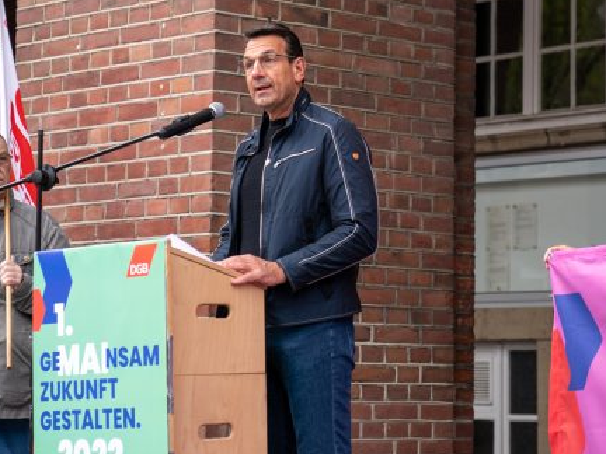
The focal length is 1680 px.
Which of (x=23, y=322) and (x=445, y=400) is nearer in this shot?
(x=23, y=322)

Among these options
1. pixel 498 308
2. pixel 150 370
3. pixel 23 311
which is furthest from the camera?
pixel 498 308

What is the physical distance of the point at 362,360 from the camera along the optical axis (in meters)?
7.42

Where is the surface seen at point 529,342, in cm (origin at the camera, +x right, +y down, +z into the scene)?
(196, 100, 1448)

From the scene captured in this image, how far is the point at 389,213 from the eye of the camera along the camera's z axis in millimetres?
7584

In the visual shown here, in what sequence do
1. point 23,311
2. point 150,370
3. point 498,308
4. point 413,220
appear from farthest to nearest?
point 498,308
point 413,220
point 23,311
point 150,370

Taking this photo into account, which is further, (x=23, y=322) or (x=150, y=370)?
(x=23, y=322)

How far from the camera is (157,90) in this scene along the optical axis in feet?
23.9

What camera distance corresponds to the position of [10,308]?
6.29 meters

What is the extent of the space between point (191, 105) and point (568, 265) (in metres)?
2.31

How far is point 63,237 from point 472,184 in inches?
98.1

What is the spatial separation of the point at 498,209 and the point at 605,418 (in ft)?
31.9

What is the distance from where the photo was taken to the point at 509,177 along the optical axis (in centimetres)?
1460

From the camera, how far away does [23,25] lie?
8.06m

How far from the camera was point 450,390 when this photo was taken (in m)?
7.83

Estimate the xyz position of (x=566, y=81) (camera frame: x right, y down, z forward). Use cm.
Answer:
(225, -124, 1435)

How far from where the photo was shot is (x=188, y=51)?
7173 mm

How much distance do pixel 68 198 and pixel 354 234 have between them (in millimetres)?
2571

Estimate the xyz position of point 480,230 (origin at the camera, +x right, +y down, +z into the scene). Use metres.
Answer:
(1.58, 0.03, 14.96)

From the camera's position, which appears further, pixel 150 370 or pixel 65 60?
pixel 65 60

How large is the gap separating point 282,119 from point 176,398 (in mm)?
1083

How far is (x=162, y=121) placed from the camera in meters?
7.24

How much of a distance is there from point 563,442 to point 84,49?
3.37 m
